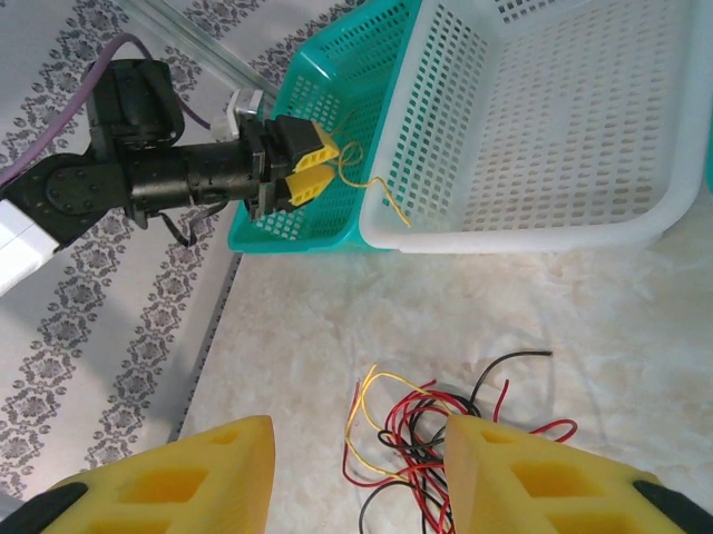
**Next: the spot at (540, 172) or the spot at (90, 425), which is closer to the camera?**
the spot at (540, 172)

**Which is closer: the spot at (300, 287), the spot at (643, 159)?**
the spot at (643, 159)

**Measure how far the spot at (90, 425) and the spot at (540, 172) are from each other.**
75.2 cm

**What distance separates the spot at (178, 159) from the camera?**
38.3 cm

